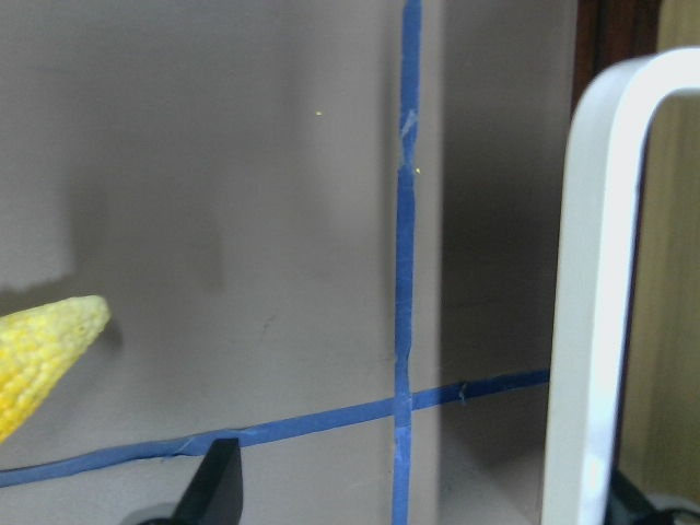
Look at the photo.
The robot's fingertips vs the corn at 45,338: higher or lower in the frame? Lower
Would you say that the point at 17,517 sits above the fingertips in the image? No
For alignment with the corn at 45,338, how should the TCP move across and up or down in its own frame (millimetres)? Left: 116 millimetres, up: 31 millimetres
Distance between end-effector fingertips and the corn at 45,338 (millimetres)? Approximately 121 millimetres
